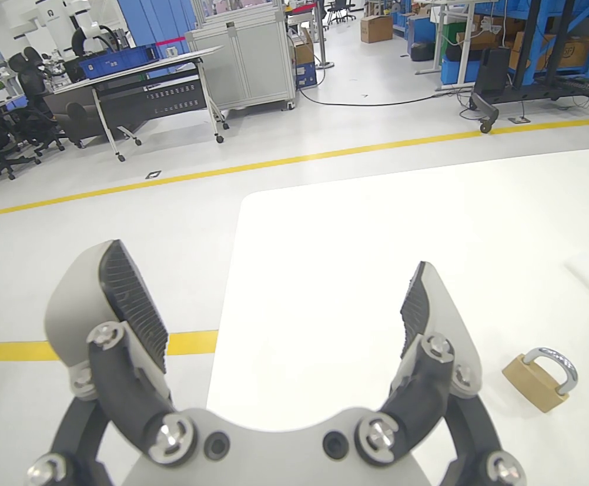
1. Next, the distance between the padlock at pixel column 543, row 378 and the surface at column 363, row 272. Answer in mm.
198
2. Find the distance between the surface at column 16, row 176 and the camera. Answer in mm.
3119
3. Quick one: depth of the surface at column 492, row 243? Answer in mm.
368
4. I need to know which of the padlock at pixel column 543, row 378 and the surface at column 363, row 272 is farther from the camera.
surface at column 363, row 272
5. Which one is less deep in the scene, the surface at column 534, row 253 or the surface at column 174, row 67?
surface at column 534, row 253
